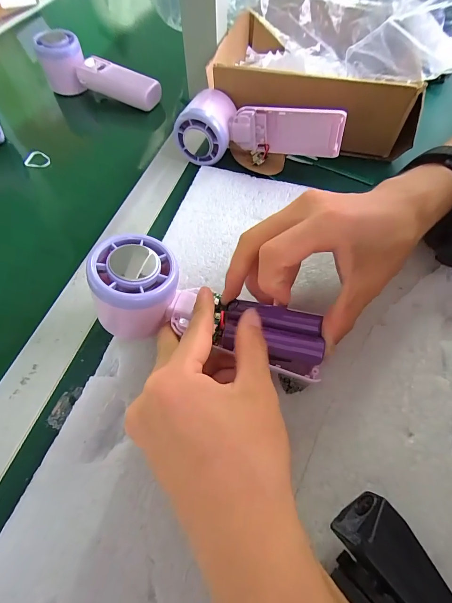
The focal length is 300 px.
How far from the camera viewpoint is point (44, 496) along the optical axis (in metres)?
0.18

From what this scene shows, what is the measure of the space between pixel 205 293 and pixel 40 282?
749 millimetres

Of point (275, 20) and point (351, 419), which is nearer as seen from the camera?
point (351, 419)

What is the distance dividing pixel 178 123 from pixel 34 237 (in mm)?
625

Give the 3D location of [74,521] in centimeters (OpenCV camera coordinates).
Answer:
(-8.6, 12.5, 17.2)

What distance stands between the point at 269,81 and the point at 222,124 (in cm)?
5.9

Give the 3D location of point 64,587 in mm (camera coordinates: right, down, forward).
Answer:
(-84, 148, 157)

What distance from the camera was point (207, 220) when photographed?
0.28 meters

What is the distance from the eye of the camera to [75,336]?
241mm

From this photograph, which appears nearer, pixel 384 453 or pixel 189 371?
pixel 189 371

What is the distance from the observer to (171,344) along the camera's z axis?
0.19 meters

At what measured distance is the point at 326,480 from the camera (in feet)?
0.60

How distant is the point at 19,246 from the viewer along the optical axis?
741mm

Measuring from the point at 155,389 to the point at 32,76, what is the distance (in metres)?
0.77

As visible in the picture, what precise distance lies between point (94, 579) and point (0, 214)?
2.586 feet

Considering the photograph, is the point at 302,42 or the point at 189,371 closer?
the point at 189,371

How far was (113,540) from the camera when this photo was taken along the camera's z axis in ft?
0.55

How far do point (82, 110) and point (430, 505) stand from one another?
584mm

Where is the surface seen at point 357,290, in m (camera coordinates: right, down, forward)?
(0.082, -0.007, 0.188)

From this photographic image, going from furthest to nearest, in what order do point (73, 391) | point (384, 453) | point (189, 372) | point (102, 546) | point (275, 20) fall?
point (275, 20), point (73, 391), point (384, 453), point (102, 546), point (189, 372)

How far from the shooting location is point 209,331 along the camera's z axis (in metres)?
0.17

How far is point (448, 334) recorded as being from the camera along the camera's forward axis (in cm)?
22.6

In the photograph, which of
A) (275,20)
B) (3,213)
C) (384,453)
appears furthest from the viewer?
(3,213)
